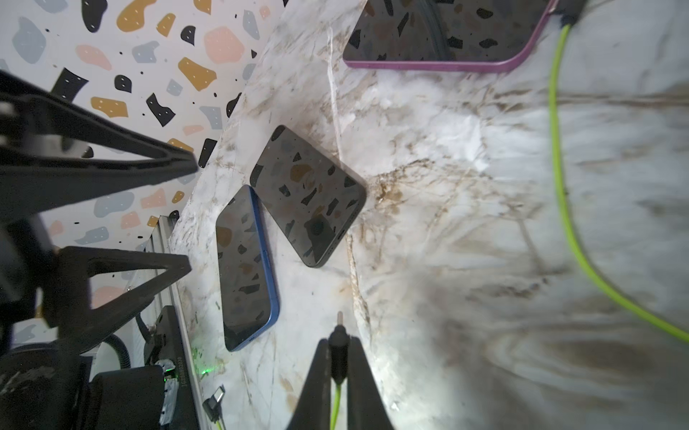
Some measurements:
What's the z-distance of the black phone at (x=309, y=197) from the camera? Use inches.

7.9 inches

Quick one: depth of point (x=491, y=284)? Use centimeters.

11.5 centimeters

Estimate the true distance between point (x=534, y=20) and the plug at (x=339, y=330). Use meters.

0.176 meters

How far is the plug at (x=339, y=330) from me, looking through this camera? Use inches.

3.8 inches

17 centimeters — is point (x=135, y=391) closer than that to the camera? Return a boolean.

false

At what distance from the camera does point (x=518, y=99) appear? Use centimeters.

12.9 centimeters

